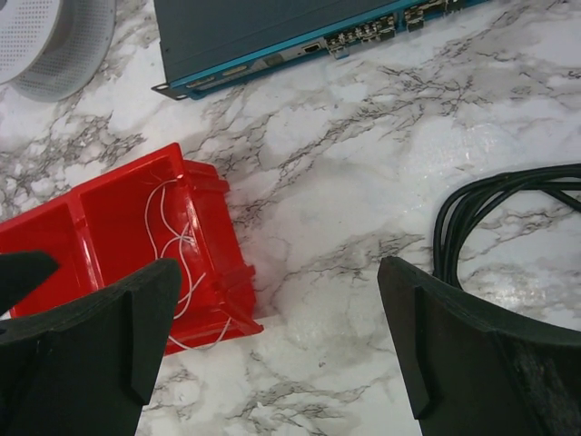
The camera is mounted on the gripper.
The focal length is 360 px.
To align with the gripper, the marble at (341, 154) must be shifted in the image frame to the left.
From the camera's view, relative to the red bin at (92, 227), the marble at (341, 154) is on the right.
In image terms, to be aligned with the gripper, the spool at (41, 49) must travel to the right.
